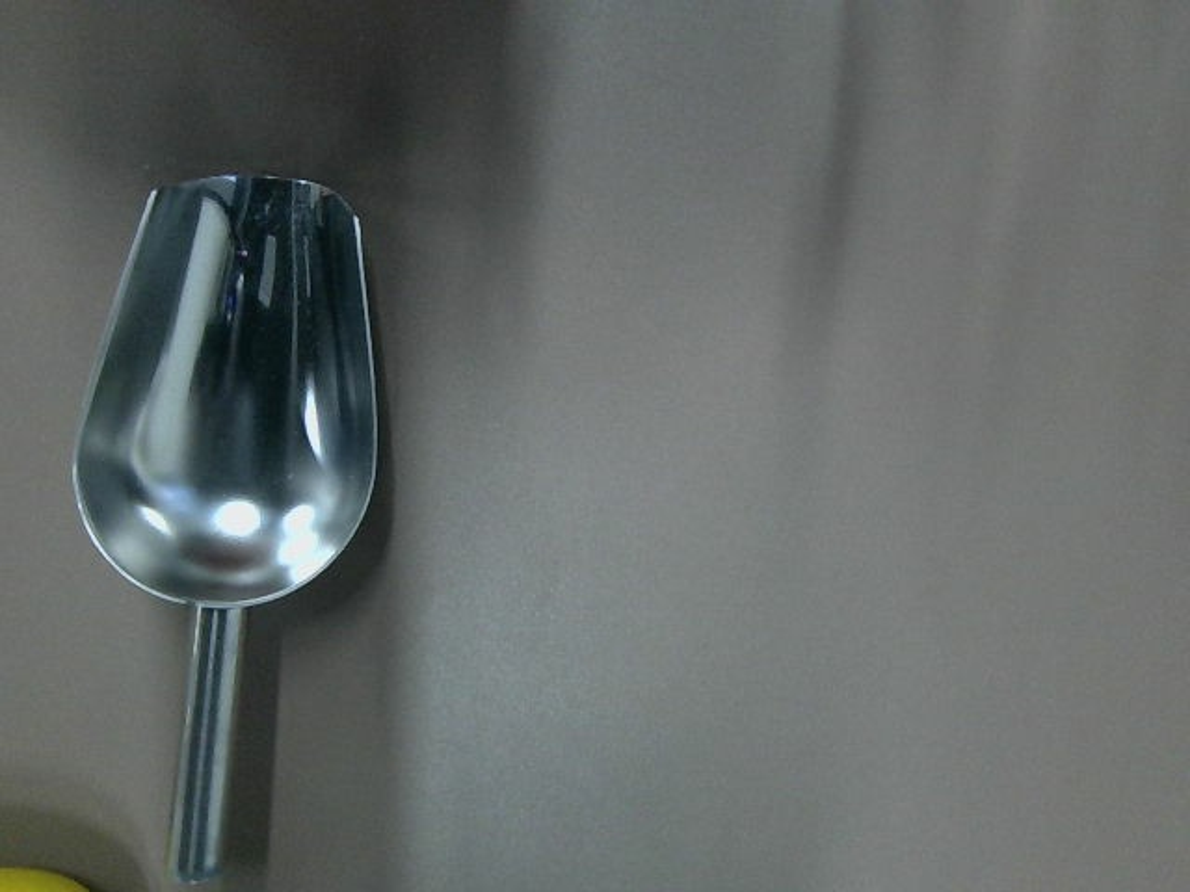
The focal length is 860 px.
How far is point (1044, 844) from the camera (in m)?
0.351
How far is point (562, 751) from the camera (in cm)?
33.8
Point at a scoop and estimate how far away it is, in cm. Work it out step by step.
Location: (225, 456)
Opposite edges: (75, 484), (335, 555)
Span in the image = sqrt((335 - 75)**2 + (555 - 484)**2) = 270 px
Actual span ~ 8.4 cm
Depth = focal length * actual span / span in the image = 860 * 8.4 / 270 = 26.8 cm
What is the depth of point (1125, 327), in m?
0.322
